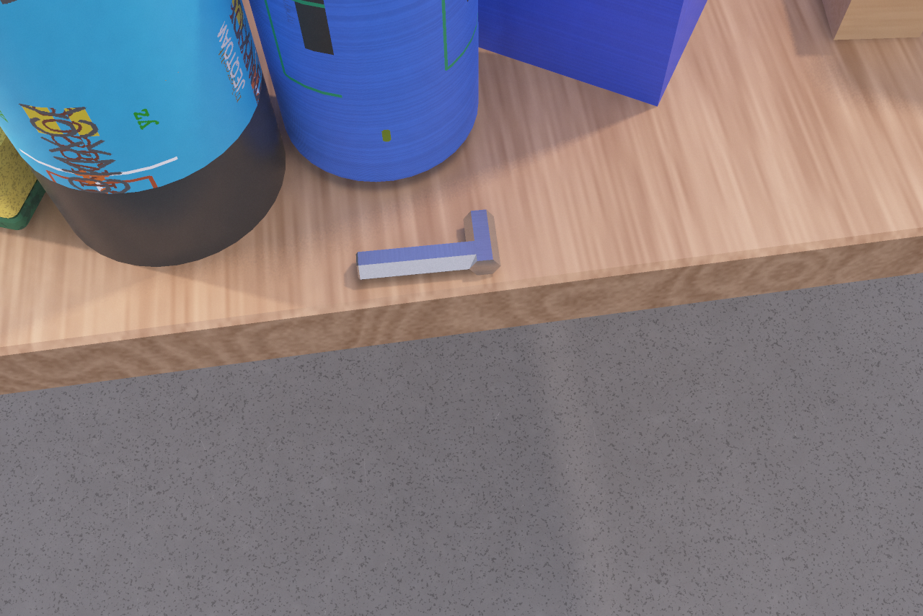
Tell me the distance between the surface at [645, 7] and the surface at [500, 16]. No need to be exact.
about 5 cm
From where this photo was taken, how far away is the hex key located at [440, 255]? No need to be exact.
about 29 cm
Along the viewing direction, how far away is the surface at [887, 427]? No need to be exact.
about 104 cm
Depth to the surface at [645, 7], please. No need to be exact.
about 29 cm
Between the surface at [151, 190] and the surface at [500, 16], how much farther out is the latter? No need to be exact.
about 6 cm
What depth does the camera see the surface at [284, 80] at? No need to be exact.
about 28 cm
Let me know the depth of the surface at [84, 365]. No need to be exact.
about 30 cm
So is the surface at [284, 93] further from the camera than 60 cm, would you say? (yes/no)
no
